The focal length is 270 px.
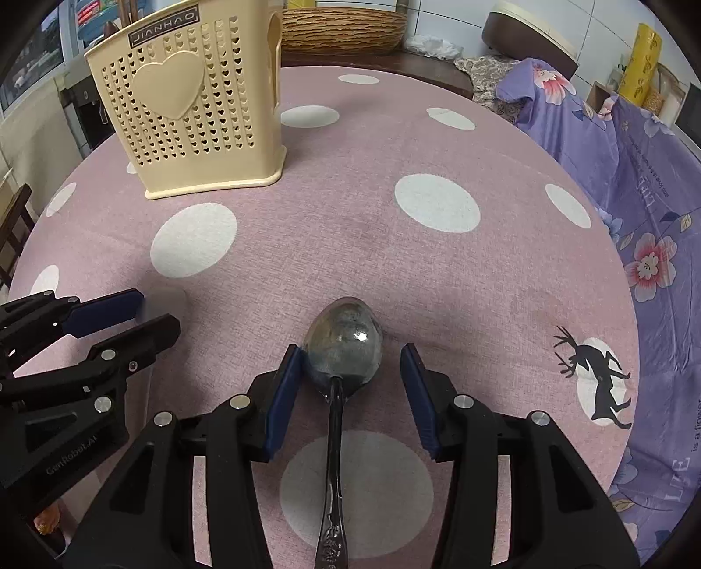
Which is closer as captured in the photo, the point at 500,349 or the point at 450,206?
the point at 500,349

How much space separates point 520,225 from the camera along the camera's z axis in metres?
0.192

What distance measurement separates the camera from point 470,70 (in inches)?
21.03

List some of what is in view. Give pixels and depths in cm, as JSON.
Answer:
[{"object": "spoon", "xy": [340, 346], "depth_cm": 11.8}, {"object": "dotted tablecloth", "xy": [438, 145], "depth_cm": 24.8}, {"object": "cutlery holder", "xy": [197, 114], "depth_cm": 13.2}]

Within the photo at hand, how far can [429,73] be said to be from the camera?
17.98 inches

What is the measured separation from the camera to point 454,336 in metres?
0.138

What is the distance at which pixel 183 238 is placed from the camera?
162 mm

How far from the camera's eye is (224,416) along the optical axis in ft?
0.222

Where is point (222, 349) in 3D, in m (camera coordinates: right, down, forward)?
(-0.067, 0.035, 0.125)

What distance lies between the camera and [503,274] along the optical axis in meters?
0.163

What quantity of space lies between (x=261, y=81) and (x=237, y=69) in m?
0.018

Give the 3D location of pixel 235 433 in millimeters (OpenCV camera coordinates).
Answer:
(-32, 42, 62)

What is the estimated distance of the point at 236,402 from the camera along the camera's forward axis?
2.94 inches

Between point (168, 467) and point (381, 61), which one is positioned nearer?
point (168, 467)

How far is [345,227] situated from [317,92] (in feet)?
0.925

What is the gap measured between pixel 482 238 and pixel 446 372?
0.105 meters

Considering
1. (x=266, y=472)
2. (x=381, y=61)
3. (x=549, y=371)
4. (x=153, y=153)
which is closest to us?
(x=266, y=472)

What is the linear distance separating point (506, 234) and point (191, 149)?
0.249 meters
